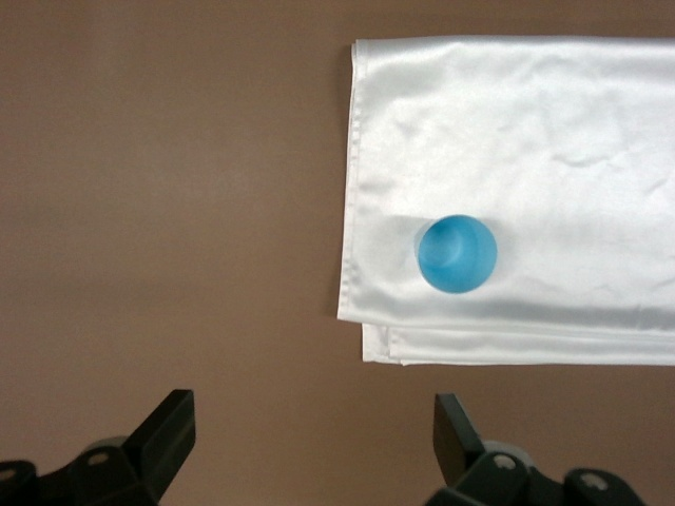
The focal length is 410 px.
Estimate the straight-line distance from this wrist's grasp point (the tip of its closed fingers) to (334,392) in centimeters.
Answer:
34.5

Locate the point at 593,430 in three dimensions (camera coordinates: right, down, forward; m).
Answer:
(0.306, 0.210, 0.490)

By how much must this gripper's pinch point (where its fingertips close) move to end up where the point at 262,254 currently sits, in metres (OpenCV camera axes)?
(-0.081, -0.066, 0.311)

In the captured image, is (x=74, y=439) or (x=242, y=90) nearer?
(x=242, y=90)

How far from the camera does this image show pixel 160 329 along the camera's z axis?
0.490 metres

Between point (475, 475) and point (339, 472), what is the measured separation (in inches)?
18.13

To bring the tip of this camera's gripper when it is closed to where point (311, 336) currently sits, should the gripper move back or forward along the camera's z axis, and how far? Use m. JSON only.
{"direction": "forward", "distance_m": 0.321}

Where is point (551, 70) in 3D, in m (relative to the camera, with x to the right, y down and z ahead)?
(0.225, -0.201, 0.434)

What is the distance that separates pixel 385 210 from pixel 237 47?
9.55 inches

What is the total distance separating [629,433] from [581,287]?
195 mm

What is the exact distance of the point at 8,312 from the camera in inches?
19.37

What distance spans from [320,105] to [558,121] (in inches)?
10.32

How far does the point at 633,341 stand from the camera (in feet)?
1.536

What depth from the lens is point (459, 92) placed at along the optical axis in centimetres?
44.0

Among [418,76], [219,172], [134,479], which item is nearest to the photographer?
[134,479]

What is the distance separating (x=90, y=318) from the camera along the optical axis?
49.1cm

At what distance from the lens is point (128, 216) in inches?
18.66

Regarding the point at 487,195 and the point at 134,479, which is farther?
the point at 487,195

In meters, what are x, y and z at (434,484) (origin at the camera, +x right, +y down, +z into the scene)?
(0.116, 0.282, 0.505)

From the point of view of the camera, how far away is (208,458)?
0.509 m

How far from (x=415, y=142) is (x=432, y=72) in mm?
75

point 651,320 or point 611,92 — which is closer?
point 611,92

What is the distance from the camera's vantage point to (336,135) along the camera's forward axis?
17.97 inches

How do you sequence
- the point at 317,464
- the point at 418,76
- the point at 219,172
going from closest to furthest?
the point at 418,76
the point at 219,172
the point at 317,464

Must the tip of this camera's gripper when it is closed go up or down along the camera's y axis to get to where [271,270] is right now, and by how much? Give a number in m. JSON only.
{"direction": "up", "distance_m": 0.047}

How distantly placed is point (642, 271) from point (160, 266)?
21.90 inches

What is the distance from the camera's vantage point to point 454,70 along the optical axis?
43.4 centimetres
